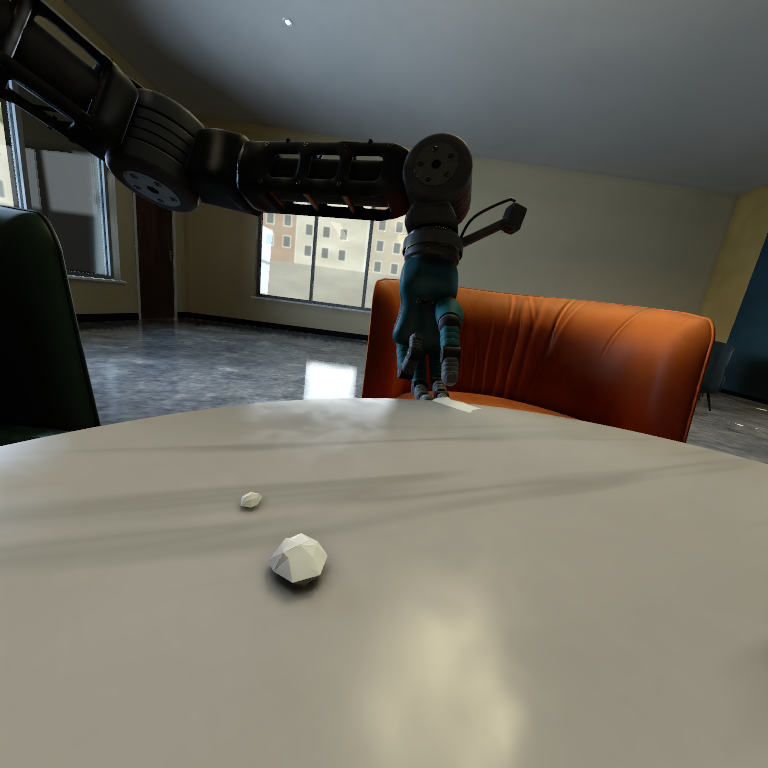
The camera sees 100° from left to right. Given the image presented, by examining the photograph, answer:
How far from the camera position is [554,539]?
4.89 inches

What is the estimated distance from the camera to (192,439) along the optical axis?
0.544 feet

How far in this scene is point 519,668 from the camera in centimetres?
7.6

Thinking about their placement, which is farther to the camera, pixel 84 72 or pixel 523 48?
pixel 523 48

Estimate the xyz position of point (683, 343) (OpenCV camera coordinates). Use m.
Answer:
(0.646, -0.087, 0.691)

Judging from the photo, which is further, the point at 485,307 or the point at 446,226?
the point at 485,307

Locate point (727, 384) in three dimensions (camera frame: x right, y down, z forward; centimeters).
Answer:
(541.8, 0.8, 505.0)

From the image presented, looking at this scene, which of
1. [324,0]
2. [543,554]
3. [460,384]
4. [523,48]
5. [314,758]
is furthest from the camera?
[523,48]

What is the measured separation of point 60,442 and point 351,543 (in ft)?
0.48

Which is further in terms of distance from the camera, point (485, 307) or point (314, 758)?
point (485, 307)

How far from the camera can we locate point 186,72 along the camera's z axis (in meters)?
4.08

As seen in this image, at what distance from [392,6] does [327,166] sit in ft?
12.95

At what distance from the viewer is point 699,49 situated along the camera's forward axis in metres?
2.85

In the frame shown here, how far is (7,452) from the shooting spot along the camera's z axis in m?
0.13

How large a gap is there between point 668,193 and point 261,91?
6.52m

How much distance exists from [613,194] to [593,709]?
7.28 meters

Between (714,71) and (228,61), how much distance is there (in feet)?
16.75

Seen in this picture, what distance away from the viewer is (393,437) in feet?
0.66

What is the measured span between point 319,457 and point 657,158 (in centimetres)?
681.3

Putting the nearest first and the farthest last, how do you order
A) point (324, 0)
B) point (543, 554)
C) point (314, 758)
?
point (314, 758), point (543, 554), point (324, 0)

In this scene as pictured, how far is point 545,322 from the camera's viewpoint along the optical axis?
1002 mm

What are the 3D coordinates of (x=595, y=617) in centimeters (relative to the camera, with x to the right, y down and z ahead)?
(6.1, 6.7, 9.2)

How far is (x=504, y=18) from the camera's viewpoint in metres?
2.80
